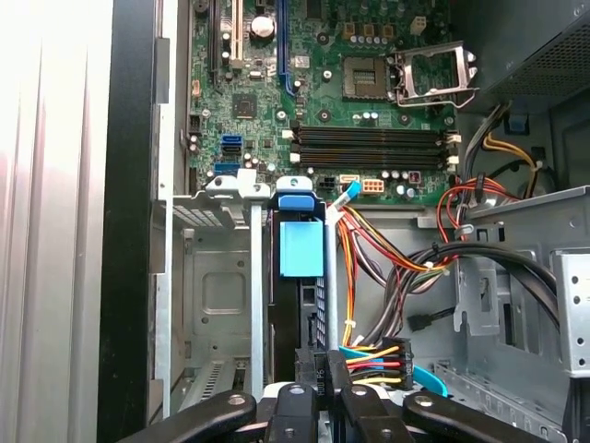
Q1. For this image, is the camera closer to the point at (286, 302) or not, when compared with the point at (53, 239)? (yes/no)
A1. Yes

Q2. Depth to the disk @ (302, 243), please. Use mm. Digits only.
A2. 174

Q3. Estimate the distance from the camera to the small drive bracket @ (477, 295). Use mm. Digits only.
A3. 284

